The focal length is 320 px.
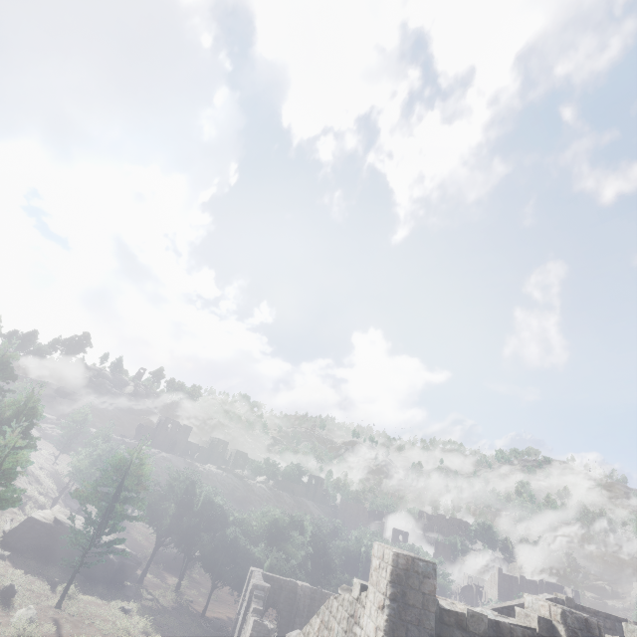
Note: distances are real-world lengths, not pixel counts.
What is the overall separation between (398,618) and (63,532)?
3615 cm

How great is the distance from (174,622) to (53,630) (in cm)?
1375

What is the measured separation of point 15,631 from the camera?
744 inches

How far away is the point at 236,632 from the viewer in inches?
1011

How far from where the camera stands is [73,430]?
6569 centimetres

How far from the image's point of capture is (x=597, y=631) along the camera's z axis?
28.3 feet

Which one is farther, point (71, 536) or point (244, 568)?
point (244, 568)

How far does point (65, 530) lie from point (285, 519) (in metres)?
24.3

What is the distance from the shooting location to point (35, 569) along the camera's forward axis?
26094mm

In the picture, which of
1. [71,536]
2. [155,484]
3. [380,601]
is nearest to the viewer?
[380,601]

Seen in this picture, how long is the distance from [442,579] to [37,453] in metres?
85.5

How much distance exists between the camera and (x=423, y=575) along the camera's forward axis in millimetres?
8328

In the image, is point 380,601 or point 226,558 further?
point 226,558

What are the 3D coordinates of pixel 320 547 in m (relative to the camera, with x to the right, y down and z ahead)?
(0.37, 34.21, 47.50)

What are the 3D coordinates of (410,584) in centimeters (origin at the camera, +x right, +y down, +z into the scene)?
(236, 684, 818)

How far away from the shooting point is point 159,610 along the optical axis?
31.2 metres

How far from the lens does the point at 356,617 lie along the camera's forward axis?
965 cm

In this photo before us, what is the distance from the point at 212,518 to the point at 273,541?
8516 mm

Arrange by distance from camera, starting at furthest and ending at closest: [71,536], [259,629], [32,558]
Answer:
[32,558], [71,536], [259,629]

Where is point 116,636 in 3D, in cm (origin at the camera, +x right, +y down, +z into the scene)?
(-1473, 2324, 2328)

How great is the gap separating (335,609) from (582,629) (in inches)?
287

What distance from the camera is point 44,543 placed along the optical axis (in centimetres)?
2903

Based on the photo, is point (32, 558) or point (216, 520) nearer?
point (32, 558)
